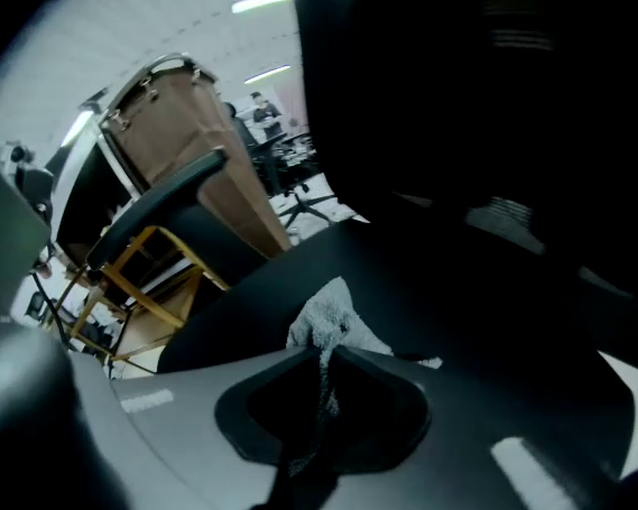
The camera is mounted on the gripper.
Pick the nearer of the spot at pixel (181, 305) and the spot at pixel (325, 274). The spot at pixel (325, 274) is nearer the lens.
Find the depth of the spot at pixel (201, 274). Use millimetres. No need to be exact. 532 millimeters or so.
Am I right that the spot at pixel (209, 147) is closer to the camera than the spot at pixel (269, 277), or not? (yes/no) No.
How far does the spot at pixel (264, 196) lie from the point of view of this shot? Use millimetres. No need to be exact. Depth: 702 millimeters.
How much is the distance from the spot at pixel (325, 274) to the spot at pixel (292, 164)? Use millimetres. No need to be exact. Looks like 952 millimeters.
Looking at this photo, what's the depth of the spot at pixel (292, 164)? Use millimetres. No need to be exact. 955 millimeters from the camera.
